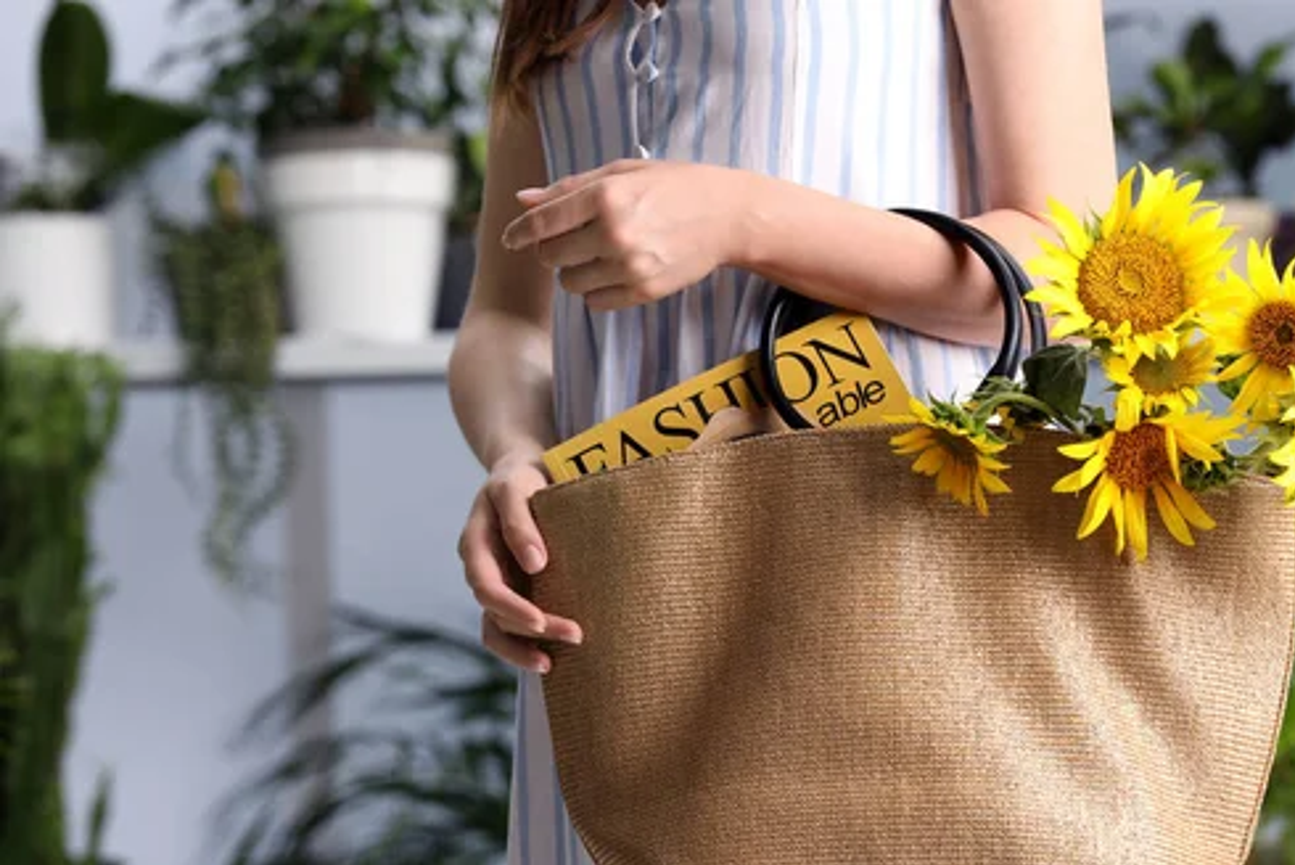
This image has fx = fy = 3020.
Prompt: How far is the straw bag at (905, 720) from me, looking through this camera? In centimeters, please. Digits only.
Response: 160.2

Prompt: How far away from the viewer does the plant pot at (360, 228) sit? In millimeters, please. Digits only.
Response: 3353

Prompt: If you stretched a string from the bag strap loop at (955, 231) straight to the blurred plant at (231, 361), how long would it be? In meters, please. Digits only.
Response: 1.812

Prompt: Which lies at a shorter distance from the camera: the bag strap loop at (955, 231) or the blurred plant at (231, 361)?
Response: bag strap loop

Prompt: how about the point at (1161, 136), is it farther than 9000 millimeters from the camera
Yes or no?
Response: No

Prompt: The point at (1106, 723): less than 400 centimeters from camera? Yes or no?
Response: Yes

